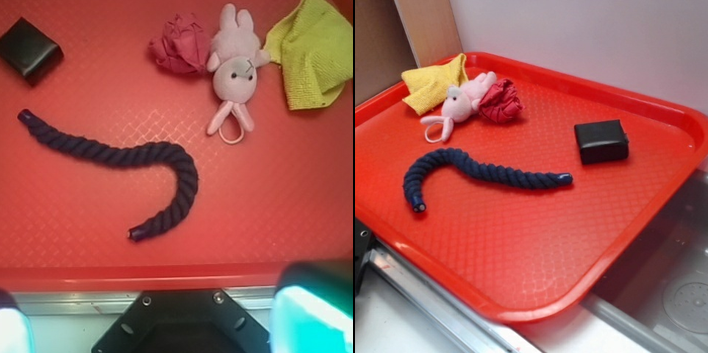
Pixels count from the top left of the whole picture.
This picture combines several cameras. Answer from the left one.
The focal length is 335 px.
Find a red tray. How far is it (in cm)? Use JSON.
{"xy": [153, 266], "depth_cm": 28.6}
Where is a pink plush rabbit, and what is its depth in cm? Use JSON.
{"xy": [236, 67], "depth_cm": 27.3}
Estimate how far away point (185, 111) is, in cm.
29.9
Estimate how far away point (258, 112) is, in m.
0.300
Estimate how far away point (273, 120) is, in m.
0.299
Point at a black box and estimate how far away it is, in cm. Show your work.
Position in the image: (26, 50)
Endpoints: (6, 32), (49, 69)
Size in the image = sqrt((49 - 6)^2 + (69 - 32)^2) = 57 px
Real size: about 4.9 cm
Distance = focal length * real size / size in the image = 335 * 4.9 / 57 = 28.8 cm
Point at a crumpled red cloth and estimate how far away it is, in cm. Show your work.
Position in the image: (180, 43)
Endpoints: (148, 45), (208, 42)
Size in the image = sqrt((208 - 148)^2 + (45 - 42)^2) = 60 px
Real size: about 5.1 cm
Distance = focal length * real size / size in the image = 335 * 5.1 / 60 = 28.5 cm
